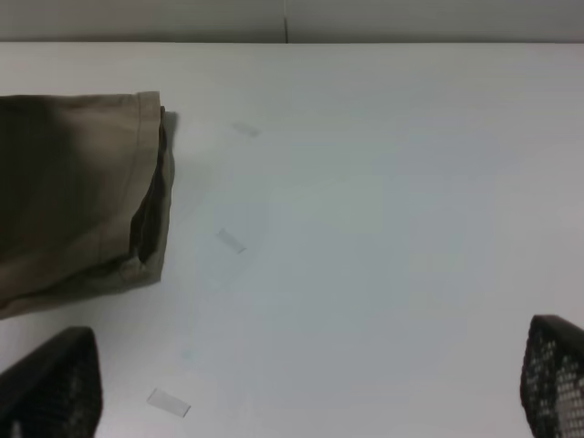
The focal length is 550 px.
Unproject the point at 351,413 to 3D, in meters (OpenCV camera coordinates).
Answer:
(0.040, 0.136, 0.391)

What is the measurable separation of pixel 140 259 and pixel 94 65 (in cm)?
32.1

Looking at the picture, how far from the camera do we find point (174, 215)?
0.518 metres

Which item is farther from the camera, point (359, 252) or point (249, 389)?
point (359, 252)

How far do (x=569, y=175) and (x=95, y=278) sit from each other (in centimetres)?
44.1

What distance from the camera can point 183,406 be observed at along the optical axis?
400mm

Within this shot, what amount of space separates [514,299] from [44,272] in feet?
1.235

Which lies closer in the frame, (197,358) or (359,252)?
(197,358)

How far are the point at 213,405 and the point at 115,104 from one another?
357mm

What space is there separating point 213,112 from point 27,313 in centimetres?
28.2

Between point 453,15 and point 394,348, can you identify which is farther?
point 453,15

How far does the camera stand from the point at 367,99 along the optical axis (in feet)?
2.041

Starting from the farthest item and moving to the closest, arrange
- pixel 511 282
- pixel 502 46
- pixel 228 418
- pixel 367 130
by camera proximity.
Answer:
pixel 502 46 → pixel 367 130 → pixel 511 282 → pixel 228 418

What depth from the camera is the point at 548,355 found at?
0.346ft

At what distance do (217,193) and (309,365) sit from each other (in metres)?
0.198

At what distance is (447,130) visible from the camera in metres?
0.582

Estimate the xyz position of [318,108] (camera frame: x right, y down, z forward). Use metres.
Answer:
(0.027, -0.123, 0.615)

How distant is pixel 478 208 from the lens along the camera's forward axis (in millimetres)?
511

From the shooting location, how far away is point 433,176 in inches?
21.25

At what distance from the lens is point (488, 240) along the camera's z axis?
48.6 cm

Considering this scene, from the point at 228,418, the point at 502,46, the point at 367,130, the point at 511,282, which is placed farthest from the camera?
the point at 502,46

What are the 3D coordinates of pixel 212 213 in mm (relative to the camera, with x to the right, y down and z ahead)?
(-77, -6, 519)

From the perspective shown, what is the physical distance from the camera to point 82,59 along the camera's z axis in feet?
2.274
